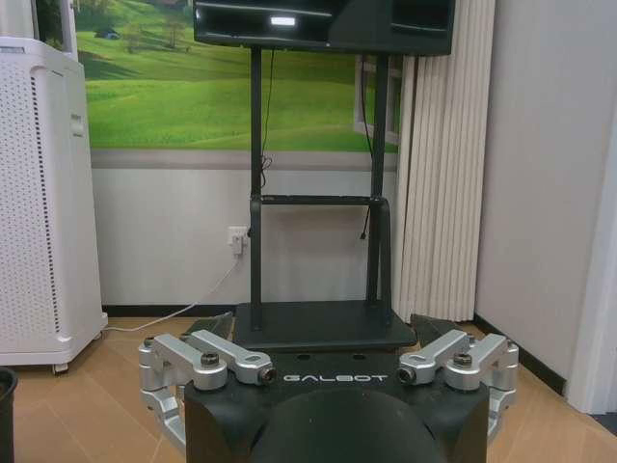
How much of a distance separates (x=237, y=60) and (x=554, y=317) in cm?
155.0

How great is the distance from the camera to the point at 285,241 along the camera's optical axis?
68.93 inches

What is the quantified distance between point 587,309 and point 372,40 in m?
1.141

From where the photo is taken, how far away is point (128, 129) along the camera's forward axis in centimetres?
161.0

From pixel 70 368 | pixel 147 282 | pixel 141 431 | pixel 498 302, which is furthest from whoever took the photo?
pixel 147 282

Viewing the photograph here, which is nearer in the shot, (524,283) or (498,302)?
(524,283)

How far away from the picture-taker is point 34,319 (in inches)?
47.49

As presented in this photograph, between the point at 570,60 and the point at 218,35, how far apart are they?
3.823 ft

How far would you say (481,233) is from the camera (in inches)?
65.94

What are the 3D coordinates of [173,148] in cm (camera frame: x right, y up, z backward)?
(-57.0, 37.5, -163.9)

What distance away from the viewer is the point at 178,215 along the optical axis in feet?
5.564

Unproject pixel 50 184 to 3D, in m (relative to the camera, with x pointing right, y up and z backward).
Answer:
(-0.776, 0.151, -1.145)

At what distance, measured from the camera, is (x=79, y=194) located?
4.304 ft

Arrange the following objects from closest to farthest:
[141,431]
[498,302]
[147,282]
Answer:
1. [141,431]
2. [498,302]
3. [147,282]

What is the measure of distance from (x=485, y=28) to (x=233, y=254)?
1419 mm

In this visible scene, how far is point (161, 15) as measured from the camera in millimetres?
1538

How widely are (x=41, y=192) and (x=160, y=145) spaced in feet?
1.916

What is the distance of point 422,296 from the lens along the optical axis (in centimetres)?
168.2

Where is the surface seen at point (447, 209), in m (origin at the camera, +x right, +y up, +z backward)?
(0.619, 0.105, -1.622)

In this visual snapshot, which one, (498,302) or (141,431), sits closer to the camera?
(141,431)

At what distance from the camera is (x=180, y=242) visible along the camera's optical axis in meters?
1.719

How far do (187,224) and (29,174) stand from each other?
2.188 feet

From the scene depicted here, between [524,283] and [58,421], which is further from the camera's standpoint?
[524,283]
